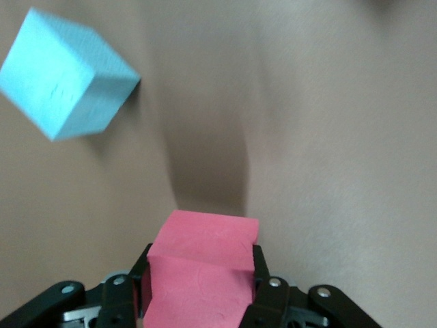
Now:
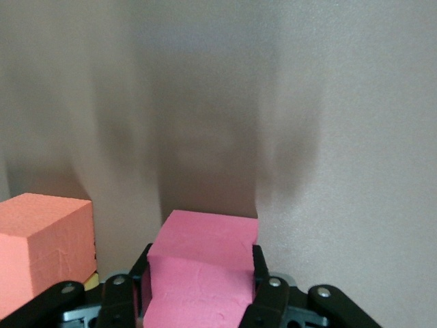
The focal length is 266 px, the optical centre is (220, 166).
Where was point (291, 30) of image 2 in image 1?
hidden
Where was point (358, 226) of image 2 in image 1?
out of view
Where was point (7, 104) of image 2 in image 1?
[24, 291]
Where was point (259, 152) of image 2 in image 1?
hidden
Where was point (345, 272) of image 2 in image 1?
out of view
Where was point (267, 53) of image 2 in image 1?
hidden
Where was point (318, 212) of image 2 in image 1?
out of view
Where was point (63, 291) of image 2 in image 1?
on the gripper
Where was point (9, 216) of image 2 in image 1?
out of view
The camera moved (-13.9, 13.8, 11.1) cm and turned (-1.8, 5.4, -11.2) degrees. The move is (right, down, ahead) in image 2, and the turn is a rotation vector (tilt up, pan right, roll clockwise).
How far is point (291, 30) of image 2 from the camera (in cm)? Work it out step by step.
Same point in image 1: hidden, so can't triangulate
Depth by eye: about 15.0 cm
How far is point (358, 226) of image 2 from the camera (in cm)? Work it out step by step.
Same point in image 1: out of view, so can't triangulate
Depth by eye: about 17.1 cm
